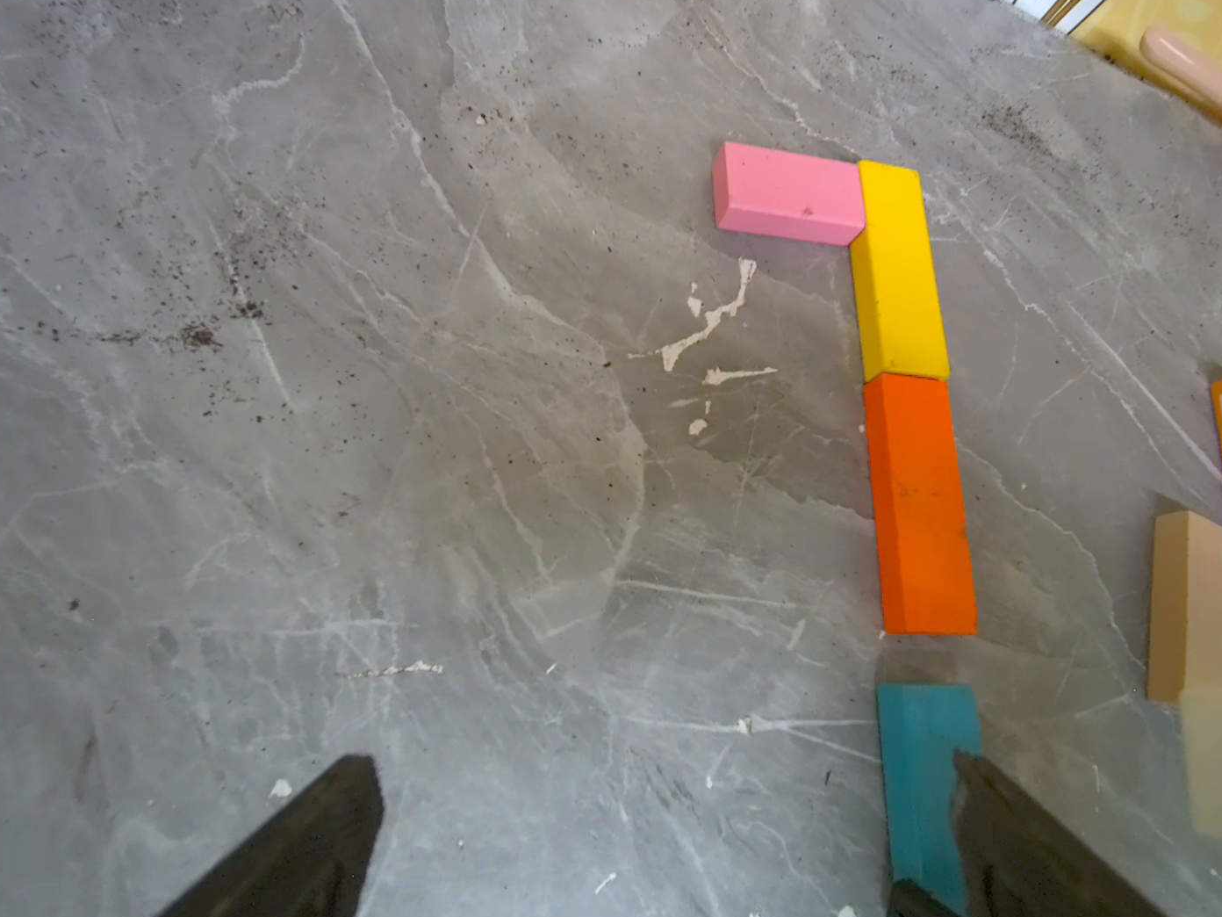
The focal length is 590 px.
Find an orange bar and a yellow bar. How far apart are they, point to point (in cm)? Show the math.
Orange bar: pixel (915, 489), depth ≈ 21.4 cm
Yellow bar: pixel (903, 343), depth ≈ 23.0 cm
Difference in the image plane ≈ 5.2 cm
Depth difference = 23.0 − 21.4 = 1.6 cm
Straight-line distance = √(difference in the image plane² + depth difference²) = √(5.2² + 1.6²) = 5.4 cm
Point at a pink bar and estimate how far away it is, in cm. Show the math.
Position in the image: (780, 193)
Edges: (713, 184), (863, 206)
Size in pixels = √((863 − 713)² + (206 − 184)²) = 152 px
Real size ≈ 6.3 cm
Depth = focal length × real size ÷ size in pixels = 590 × 6.3 ÷ 152 = 24.5 cm
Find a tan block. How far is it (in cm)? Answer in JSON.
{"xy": [1189, 643], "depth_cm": 22.8}
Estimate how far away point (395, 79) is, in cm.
21.9
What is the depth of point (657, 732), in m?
0.183
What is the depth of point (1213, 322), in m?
0.304
